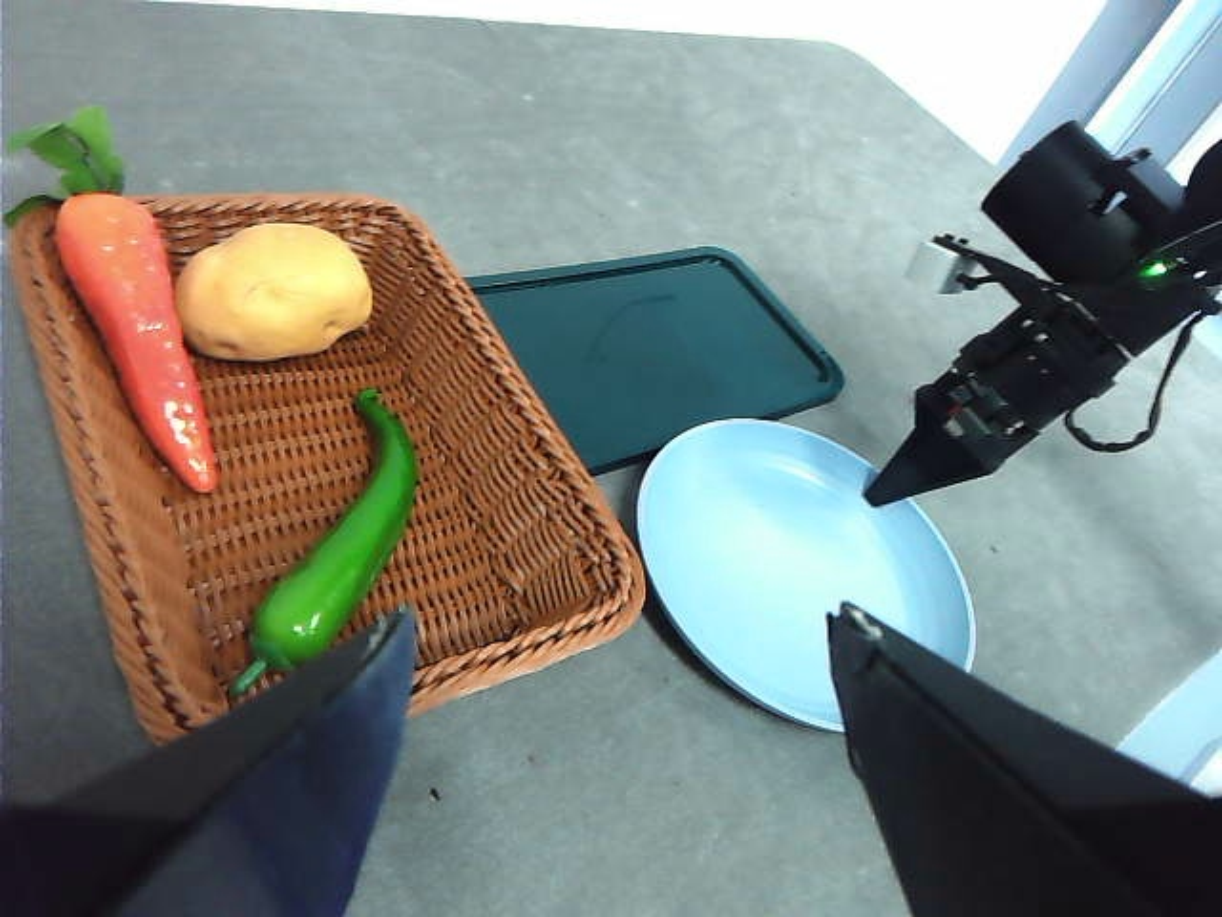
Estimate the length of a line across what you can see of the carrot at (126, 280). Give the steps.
Real span: about 18.1 cm
Edge pixels: (55, 124), (217, 481)
Span in the image = sqrt((217 - 55)^2 + (481 - 124)^2) = 392 px
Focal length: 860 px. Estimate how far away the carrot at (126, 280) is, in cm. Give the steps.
Depth = focal length * real span / span in the image = 860 * 18.1 / 392 = 39.7 cm
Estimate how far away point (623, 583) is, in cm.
37.1
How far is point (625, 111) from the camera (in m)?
0.805
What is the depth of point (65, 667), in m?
0.333
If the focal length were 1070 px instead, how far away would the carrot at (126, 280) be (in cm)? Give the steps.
Depth = focal length * real span / span in the image = 1070 * 18.1 / 392 = 49.4 cm
